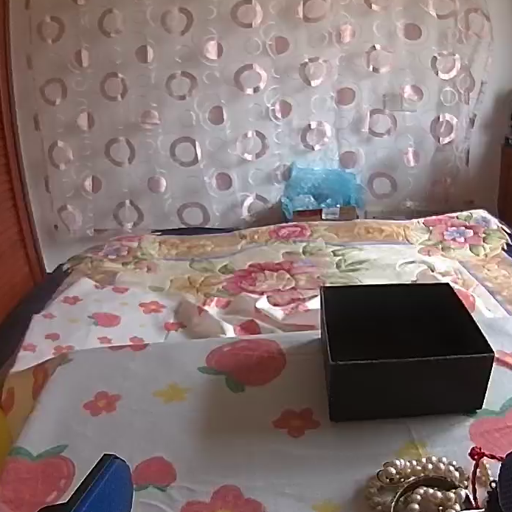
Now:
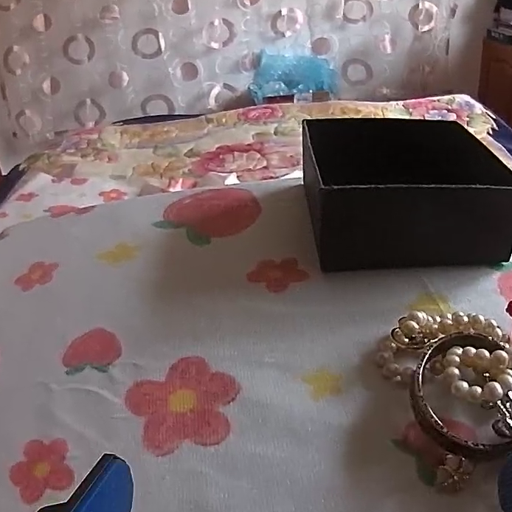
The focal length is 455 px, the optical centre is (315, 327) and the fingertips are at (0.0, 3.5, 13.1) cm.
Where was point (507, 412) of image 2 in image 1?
out of view
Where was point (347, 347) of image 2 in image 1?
[345, 483]
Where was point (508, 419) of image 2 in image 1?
out of view
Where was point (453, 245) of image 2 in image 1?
[433, 401]
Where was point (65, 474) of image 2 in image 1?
out of view
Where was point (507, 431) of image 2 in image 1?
out of view
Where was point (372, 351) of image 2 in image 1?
[363, 487]
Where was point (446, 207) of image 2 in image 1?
[426, 376]
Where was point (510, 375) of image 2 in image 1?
[454, 509]
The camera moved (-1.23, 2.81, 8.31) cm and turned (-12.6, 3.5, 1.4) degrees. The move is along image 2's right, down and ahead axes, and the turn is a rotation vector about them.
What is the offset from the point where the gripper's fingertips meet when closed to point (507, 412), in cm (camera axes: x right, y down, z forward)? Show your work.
Same point in image 1: out of view, so can't triangulate
Estimated depth ≈ 16.7 cm
Right of the camera ≈ 7.6 cm
Down from the camera ≈ 3.3 cm
From the fingertips = (right, down, depth) - fingertips = (7.6, 3.3, 16.7) - (0.0, 3.5, 13.1) = (7.6, -0.2, 3.6) cm
Would the fingertips close on that exact spot? no
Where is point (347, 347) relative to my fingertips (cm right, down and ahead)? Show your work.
Same point in image 1: (345, 483)
Lens distortion: too large to triangulate
Estimated depth ≈ 22.3 cm
Right of the camera = (x - centre x) × depth / focal length = (347 - 315) × 22.3 / 455 = 1.6 cm
Down from the camera = (y - centre y) × depth / focal length = (347 - 327) × 22.3 / 455 = 1.0 cm
From the fingertips = (right, down, depth) - fingertips = (1.6, 1.0, 22.3) - (0.0, 3.5, 13.1) = (1.6, -2.5, 9.2) cm
Would the fingertips close on that exact spot? no
